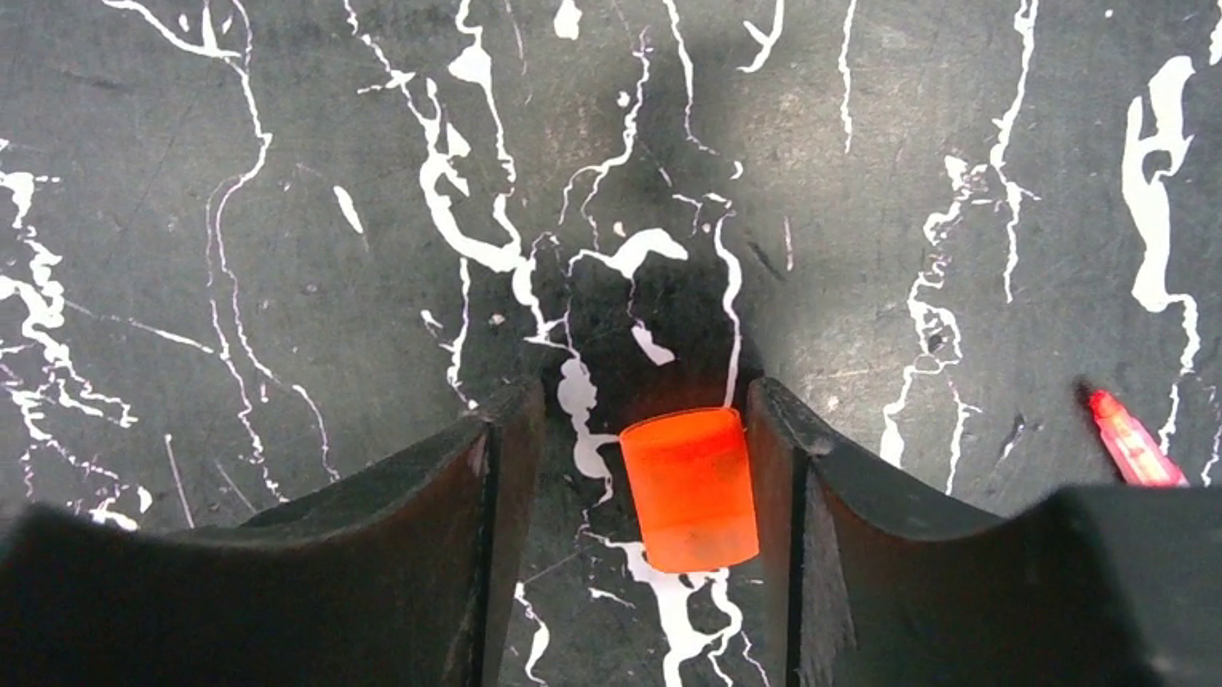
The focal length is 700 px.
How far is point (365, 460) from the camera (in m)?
0.156
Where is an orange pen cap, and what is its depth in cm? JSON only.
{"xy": [689, 489], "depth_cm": 14.2}
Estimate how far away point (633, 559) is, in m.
0.162
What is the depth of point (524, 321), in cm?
14.9
